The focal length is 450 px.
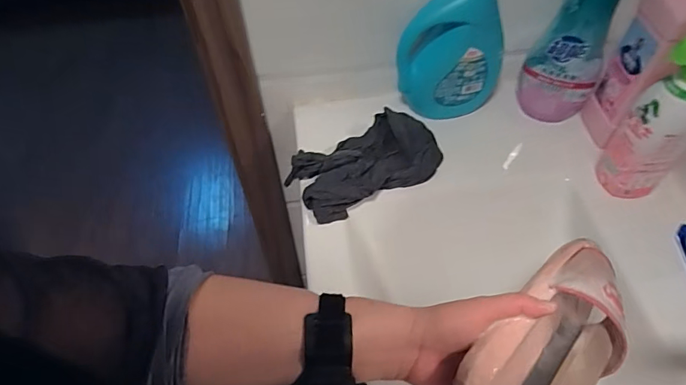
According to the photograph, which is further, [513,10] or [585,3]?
[513,10]

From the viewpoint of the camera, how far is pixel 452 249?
2.301 feet

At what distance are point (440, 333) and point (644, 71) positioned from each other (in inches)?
17.25

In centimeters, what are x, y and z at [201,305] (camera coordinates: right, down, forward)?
(-10.2, 8.1, 32.4)

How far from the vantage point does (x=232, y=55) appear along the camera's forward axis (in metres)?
0.636

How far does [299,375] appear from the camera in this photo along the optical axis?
1.097 ft

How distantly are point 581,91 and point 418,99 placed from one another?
9.05 inches

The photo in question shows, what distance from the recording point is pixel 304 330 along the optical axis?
1.107 ft

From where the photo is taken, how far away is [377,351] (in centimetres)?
34.4

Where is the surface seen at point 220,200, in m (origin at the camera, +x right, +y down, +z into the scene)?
(-0.459, 0.032, 1.706)

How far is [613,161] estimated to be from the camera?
579 mm

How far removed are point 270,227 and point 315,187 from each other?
389mm

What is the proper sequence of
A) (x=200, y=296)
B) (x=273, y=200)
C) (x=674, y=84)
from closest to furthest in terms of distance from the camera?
(x=200, y=296)
(x=674, y=84)
(x=273, y=200)

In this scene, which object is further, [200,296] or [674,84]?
[674,84]

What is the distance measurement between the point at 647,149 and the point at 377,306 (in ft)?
1.288

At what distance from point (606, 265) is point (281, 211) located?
0.617m

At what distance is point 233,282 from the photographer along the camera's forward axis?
35.2cm

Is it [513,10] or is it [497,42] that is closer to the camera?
[497,42]

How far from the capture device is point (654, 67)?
0.533 meters

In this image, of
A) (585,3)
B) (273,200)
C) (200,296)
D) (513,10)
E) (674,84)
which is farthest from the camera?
(273,200)

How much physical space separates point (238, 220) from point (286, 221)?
2.852ft

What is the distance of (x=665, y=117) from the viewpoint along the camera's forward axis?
1.616 ft

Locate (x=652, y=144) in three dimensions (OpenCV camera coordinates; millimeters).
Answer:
(357, -55, 515)
